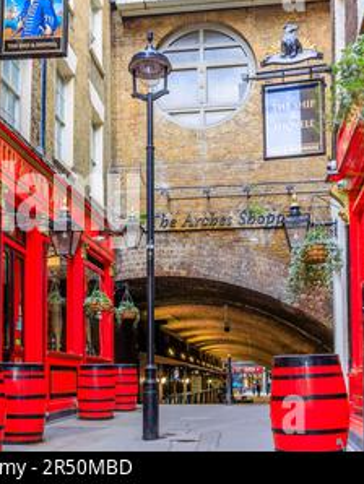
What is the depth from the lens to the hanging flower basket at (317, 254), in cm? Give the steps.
Edges: (303, 255), (328, 255)
True size parallel to the image plane ≈ 32.5 cm
Size in the image = 328 - 303 = 25 px
Focal length ≈ 930 px
Distance from the camera = focal length · true size / size in the image = 930 · 32.5 / 25 = 1209.0 cm
